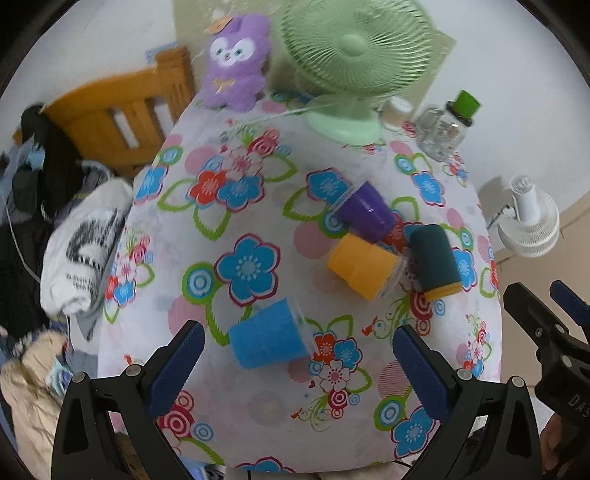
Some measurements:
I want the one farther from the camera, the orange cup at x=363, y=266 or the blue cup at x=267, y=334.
The orange cup sits farther back.
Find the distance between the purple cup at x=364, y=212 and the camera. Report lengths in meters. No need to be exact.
0.28 meters.
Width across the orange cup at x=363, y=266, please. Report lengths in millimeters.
Somewhere near 72 millimeters.
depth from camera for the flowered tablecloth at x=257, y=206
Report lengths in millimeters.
323 millimeters, roughly.
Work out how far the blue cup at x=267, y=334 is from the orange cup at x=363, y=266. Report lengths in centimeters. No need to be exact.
It comes to 13 centimeters.
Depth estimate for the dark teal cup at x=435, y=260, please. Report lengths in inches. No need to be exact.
Depth: 11 inches.
